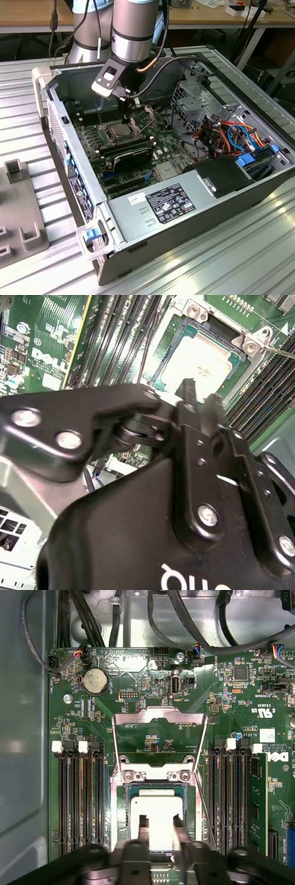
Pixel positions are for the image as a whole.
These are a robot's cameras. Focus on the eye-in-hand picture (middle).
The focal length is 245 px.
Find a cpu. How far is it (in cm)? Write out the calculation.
Location: (200, 362)
Edges: (172, 354), (220, 386)
Apparent size = sqrt((220 - 172)^2 + (386 - 354)^2) = 58 px
Real size ≈ 4.3 cm
Distance from the camera = focal length * real size / apparent size = 245 * 4.3 / 58 = 18.2 cm
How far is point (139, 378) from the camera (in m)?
0.191
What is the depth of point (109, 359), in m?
0.181
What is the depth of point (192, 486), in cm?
7.5
